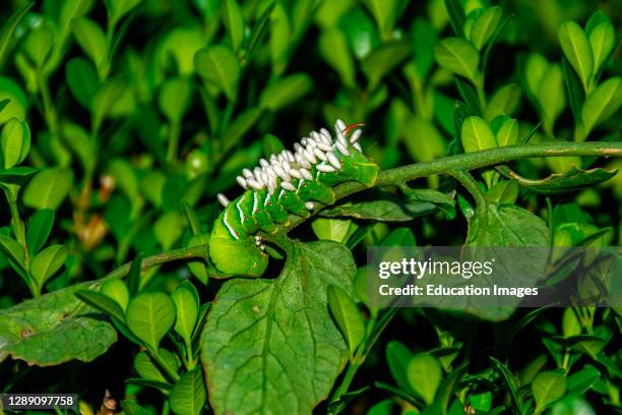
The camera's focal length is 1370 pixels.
How wide does the green plant stem at (412,175) measure, in m?
Answer:
0.003m
what's the real distance the green leaf at (562,180) to the cluster of white cocoons at (299,162)
Report lengths in m.
Answer:
0.073m
Let me know the length of the cluster of white cocoons. Report lengths in m.
Answer:
0.044m
Give me the depth of the cluster of white cocoons. Report lengths in m.
Answer:
0.381m
